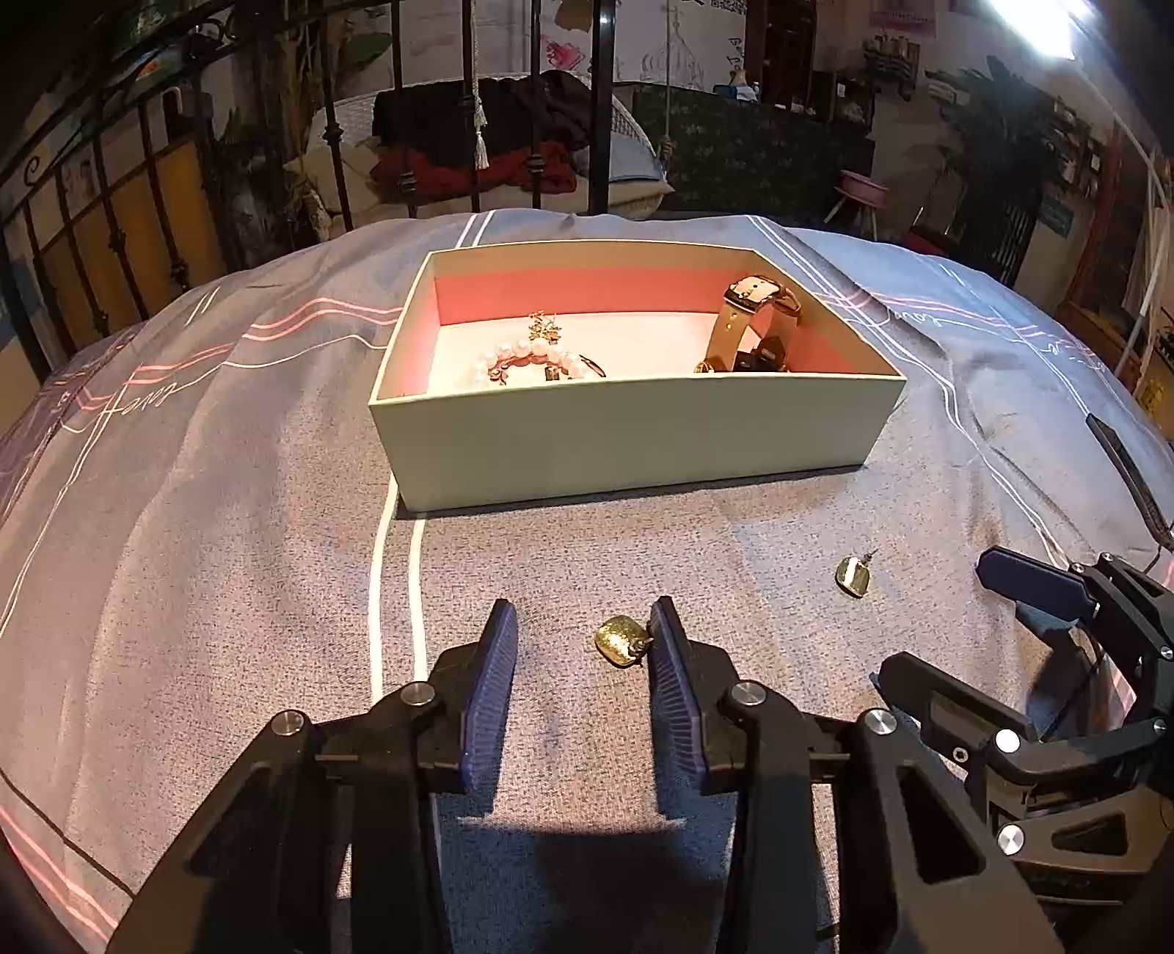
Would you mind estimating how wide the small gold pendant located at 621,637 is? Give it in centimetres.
1.4 cm
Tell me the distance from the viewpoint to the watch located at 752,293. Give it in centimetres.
17.5 cm
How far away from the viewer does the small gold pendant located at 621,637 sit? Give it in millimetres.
121 mm
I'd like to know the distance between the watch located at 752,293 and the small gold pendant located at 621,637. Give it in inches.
6.0 in
